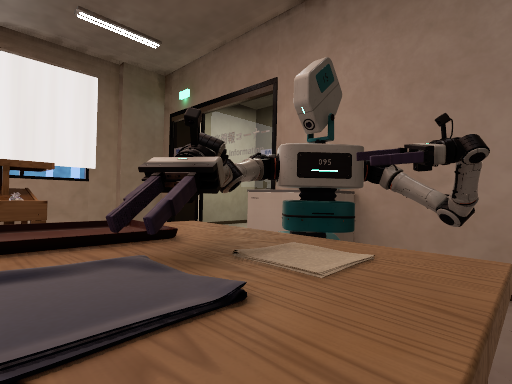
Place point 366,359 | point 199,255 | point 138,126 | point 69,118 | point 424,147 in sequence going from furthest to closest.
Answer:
point 138,126 > point 69,118 > point 424,147 > point 199,255 > point 366,359

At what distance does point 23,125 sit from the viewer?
479.5 centimetres

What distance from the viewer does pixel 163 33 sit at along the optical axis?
4.72 meters

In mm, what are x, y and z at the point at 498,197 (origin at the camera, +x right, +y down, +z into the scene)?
(2026, 46, 2429)

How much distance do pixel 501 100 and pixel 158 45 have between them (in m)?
4.81

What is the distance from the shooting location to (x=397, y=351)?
16.8 centimetres

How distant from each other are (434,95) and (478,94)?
0.34 metres

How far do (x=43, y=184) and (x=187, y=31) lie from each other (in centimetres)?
356.0

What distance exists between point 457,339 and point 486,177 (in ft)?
9.71

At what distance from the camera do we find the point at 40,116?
4.96 m

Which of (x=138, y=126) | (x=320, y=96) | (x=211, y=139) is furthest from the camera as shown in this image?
(x=138, y=126)

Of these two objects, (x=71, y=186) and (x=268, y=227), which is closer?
(x=268, y=227)

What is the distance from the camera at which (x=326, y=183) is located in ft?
3.54

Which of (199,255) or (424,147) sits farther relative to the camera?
(424,147)

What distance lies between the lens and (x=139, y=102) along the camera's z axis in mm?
6007

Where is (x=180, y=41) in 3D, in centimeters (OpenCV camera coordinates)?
(-128.6, -256.3, 495.2)

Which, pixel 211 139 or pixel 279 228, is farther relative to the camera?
pixel 279 228

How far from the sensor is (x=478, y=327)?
20.2 centimetres

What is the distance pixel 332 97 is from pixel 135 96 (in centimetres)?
575.6

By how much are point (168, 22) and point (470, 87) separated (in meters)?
4.06

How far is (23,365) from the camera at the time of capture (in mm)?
141

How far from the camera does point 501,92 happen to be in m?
2.43

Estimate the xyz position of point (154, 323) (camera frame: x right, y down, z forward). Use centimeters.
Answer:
(-6.6, 8.6, 19.0)
